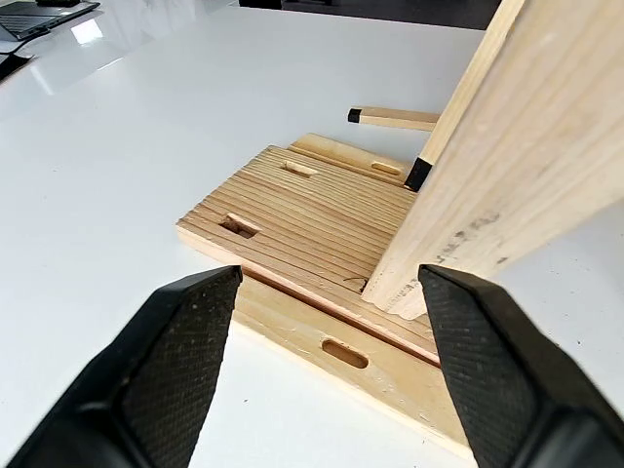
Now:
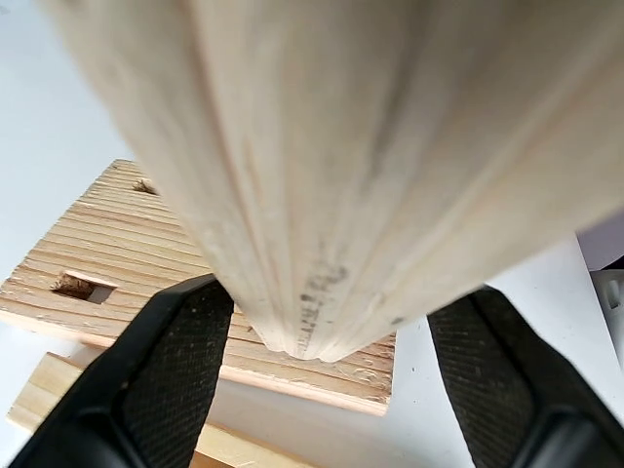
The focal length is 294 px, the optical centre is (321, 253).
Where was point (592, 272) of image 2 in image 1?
out of view
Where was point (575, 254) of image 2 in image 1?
out of view
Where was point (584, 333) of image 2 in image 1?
out of view
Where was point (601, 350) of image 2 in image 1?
out of view
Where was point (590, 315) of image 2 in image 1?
out of view
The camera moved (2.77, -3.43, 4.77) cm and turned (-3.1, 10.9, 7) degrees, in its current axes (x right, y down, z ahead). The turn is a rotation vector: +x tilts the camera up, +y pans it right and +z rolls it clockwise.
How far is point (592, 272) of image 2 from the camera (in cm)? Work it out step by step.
Same point in image 1: out of view, so can't triangulate
Depth ≈ 22.5 cm
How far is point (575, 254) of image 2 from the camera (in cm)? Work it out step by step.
Same point in image 1: out of view, so can't triangulate
Depth ≈ 23.9 cm
